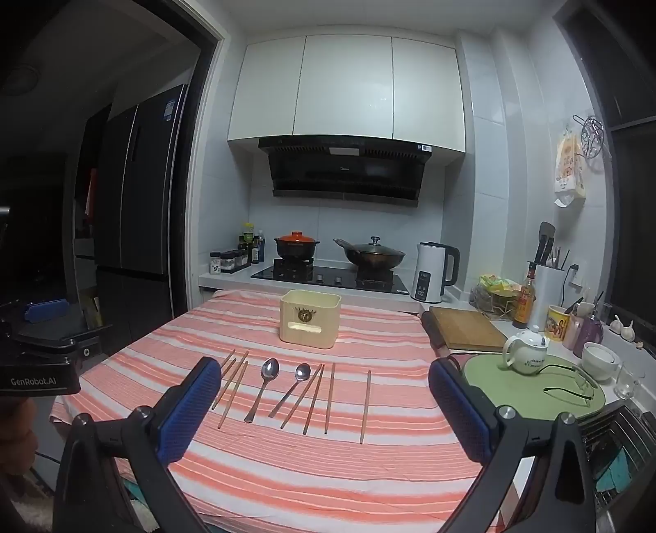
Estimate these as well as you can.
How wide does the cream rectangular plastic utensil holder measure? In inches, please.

Looks like 6.7in.

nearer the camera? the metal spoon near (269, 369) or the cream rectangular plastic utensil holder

The closer one is the metal spoon.

